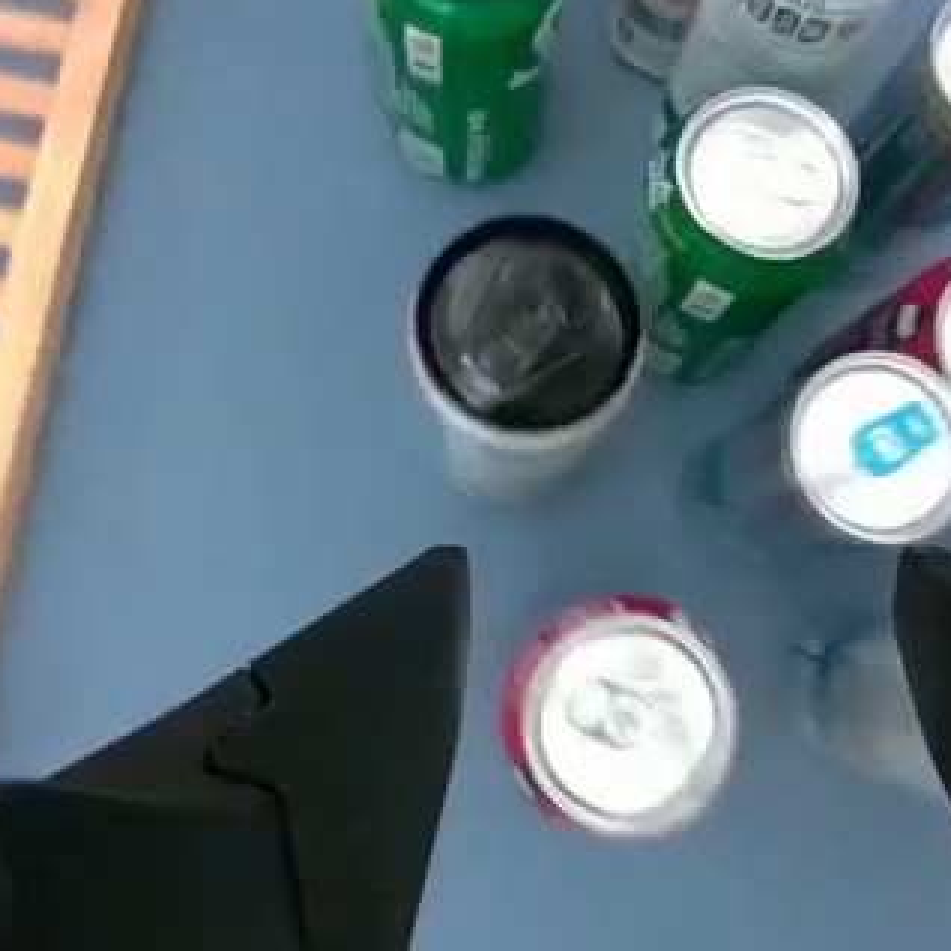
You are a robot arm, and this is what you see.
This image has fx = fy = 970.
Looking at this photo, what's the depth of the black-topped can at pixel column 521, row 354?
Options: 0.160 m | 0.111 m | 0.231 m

0.231 m

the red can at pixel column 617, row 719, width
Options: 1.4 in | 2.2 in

2.2 in

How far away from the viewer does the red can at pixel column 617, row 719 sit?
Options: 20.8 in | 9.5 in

9.5 in

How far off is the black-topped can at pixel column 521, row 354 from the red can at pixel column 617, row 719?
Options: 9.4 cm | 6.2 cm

9.4 cm

